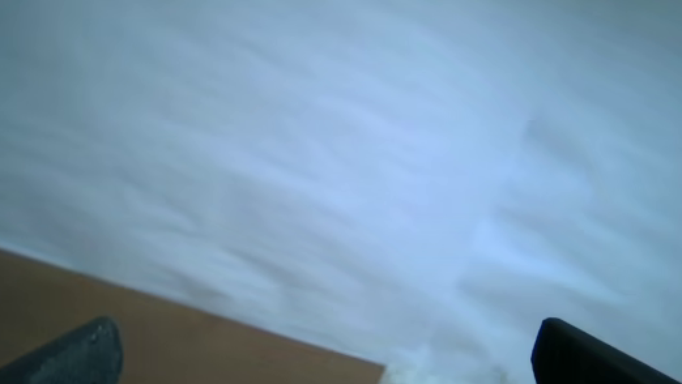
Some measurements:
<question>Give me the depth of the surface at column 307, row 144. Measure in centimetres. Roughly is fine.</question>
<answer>Looks like 61 centimetres.</answer>
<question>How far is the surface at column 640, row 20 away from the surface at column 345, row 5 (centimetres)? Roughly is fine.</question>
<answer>They're about 42 centimetres apart.</answer>
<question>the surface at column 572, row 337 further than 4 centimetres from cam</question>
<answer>Yep.</answer>
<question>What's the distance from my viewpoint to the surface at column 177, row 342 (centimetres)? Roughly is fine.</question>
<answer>55 centimetres or so.</answer>
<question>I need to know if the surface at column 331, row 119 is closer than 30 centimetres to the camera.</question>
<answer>Nope.</answer>
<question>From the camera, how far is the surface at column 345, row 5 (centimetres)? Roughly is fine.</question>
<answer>57 centimetres, roughly.</answer>
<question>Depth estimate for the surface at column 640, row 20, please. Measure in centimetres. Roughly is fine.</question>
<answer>61 centimetres from the camera.</answer>
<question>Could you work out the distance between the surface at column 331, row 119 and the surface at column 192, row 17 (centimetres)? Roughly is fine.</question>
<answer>It's about 23 centimetres.</answer>
